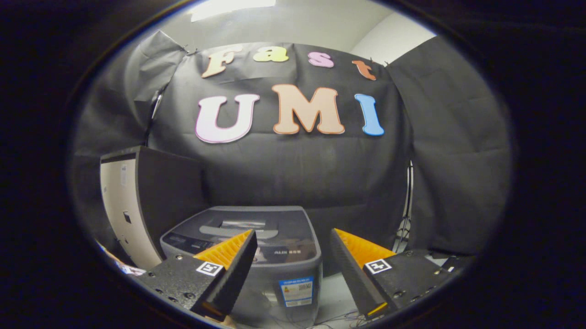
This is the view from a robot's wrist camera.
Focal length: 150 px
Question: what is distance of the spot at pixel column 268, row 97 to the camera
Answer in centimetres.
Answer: I'd estimate 60.7 centimetres.

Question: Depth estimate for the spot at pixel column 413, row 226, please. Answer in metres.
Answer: I'd say 0.688 metres.

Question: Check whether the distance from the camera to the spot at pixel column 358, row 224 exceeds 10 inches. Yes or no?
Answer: Yes

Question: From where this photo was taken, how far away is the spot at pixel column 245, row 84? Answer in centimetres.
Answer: I'd say 59.6 centimetres.

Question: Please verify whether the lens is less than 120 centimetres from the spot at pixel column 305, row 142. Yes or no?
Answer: Yes

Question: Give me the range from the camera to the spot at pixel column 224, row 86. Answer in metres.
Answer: It's roughly 0.570 metres from the lens.

